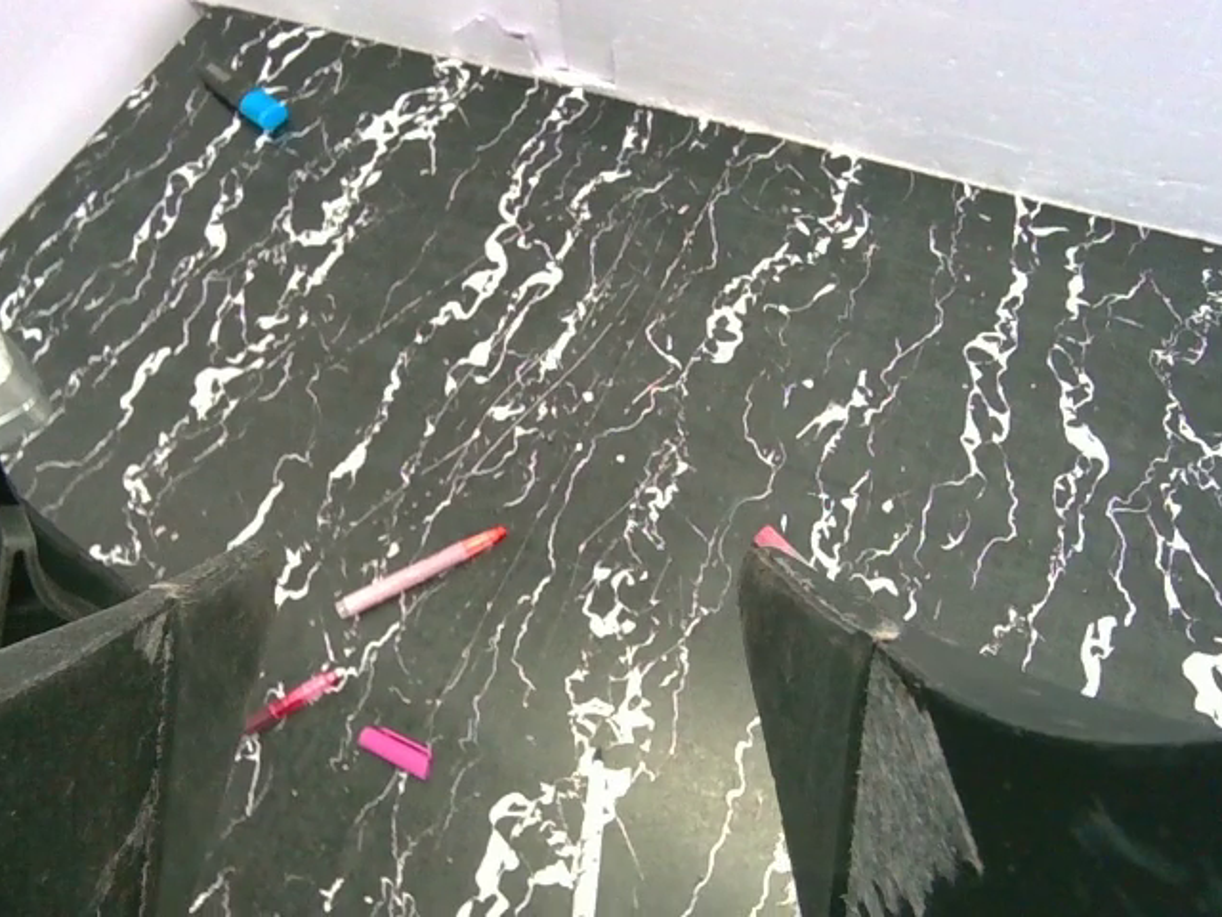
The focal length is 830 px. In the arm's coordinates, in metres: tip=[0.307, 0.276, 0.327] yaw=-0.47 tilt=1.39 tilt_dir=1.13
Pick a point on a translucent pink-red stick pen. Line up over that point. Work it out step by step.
Translucent pink-red stick pen: pixel (394, 583)
Spot straight below the gripper: (615, 799)
Gap right in the picture ~ -0.119 m
Gap up in the picture ~ 0.118 m
Picture right, in the arm's axes = (cos(yaw), sin(yaw)) = (cos(-0.47), sin(-0.47)) = (0.892, -0.453)
Picture up, in the arm's axes = (-sin(yaw), cos(yaw)) = (0.453, 0.892)
Move = gap right * picture right + gap up * picture up = -0.119 * (0.892, -0.453) + 0.118 * (0.453, 0.892) = (-0.053, 0.159) m
New position = tip + move = (0.307, 0.276) + (-0.053, 0.159) = (0.254, 0.435) m
Length of the move = sqrt((-0.053)**2 + 0.159**2) = 0.168 m
Already lined up (within 0.02 m)? 0.168 >= 0.02, so no
